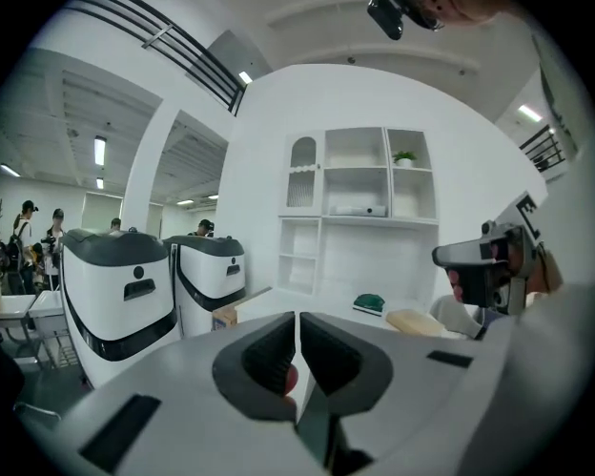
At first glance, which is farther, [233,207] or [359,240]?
[233,207]

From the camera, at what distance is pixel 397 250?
913 millimetres

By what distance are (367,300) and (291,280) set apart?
644mm

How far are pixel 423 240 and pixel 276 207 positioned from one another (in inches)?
47.14

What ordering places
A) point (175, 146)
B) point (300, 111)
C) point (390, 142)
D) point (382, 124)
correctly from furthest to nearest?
point (175, 146)
point (300, 111)
point (382, 124)
point (390, 142)

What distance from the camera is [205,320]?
0.78 metres

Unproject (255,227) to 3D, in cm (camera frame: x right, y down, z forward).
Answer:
(-41.1, -10.2, 136.0)

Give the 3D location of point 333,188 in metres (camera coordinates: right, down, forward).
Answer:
(0.285, -0.397, 1.099)

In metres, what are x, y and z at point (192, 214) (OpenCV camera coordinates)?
(-4.764, -1.100, 5.619)

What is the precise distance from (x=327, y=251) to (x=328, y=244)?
0.173 ft

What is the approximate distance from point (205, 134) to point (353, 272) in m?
2.34

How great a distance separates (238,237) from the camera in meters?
1.44

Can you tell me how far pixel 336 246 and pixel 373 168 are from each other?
0.60m

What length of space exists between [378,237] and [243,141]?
1.83m

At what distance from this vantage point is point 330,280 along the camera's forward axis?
107.9 cm

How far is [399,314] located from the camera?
55.3cm

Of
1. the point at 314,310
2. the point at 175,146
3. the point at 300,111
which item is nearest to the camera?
the point at 314,310

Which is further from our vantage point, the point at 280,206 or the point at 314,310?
the point at 280,206

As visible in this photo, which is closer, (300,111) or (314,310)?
(314,310)

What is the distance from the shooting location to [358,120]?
1.03 metres

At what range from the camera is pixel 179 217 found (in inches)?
207.59

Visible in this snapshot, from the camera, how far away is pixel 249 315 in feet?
1.99

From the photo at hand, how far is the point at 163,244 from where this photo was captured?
24.44 inches
